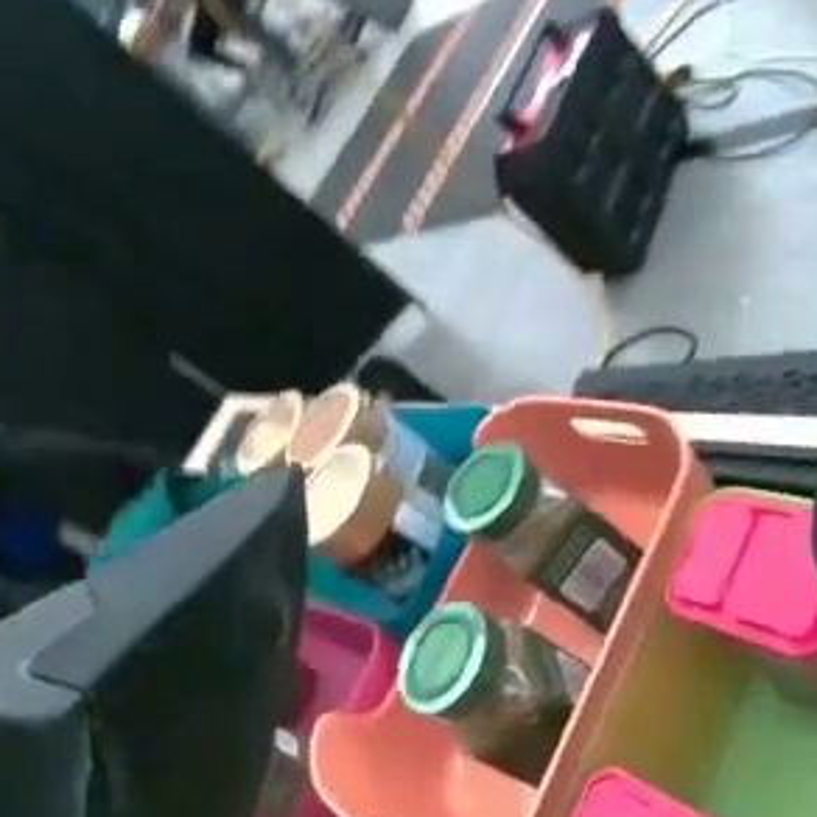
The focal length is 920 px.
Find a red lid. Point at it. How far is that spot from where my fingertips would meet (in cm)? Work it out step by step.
Where the fingertips would meet: at (569, 506), depth ~ 10.9 cm
Red lid: at (745, 586), depth ~ 30.5 cm
Forward = object depth - fingertip depth = 30.5 - 10.9 = 19.6 cm
Right of the fingertips ~ 7.8 cm
Down from the fingertips ~ 6.0 cm
Distance = sqrt(forward**2 + right**2 + down**2) = sqrt(19.6**2 + 7.8**2 + 6.0**2) = 21.9 cm
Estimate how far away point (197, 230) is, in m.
2.276
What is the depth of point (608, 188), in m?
2.110
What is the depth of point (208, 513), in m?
0.090
